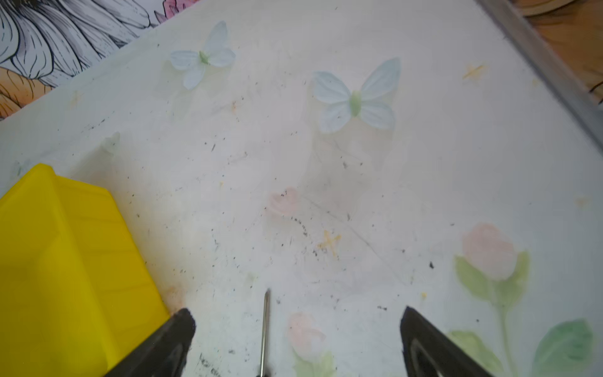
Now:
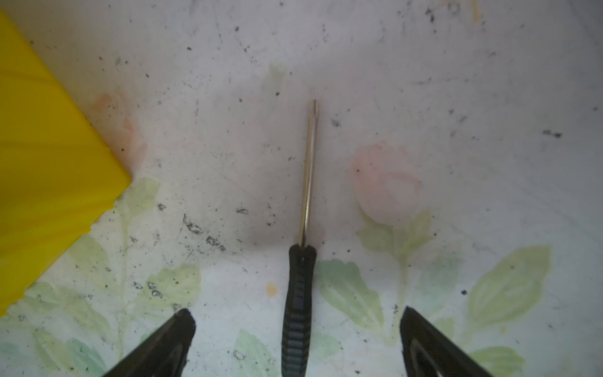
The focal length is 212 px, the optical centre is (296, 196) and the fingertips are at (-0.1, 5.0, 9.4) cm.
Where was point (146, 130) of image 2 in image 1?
[188, 304]
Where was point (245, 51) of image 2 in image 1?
[237, 267]
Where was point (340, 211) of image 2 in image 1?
[283, 352]
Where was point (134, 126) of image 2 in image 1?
[183, 302]
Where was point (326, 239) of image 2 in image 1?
[277, 371]
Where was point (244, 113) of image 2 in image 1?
[235, 296]
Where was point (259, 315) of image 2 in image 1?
out of view
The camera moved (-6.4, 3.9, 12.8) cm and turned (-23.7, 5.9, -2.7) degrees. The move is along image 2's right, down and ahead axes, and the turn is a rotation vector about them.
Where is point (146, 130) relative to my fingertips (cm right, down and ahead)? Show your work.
Match in image 1: (188, 304)
Lens distortion: small, but non-square pixels can throw off triangulation
Depth ≈ 11.6 cm
Right of the camera ≈ -8.2 cm
Down from the camera ≈ -3.4 cm
Offset = (right, down, depth) - fingertips = (-8.2, -3.4, 11.6) - (-0.1, 5.0, 9.4) = (-8.1, -8.4, 2.2) cm
Between the fingers? no
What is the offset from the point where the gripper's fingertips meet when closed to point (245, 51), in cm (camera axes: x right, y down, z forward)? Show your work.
Match in image 1: (237, 267)
Lens distortion: small, but non-square pixels can throw off triangulation
Depth ≈ 10.5 cm
Right of the camera ≈ -2.5 cm
Down from the camera ≈ -6.7 cm
Offset = (right, down, depth) - fingertips = (-2.5, -6.7, 10.5) - (-0.1, 5.0, 9.4) = (-2.4, -11.7, 1.1) cm
Between the fingers? no
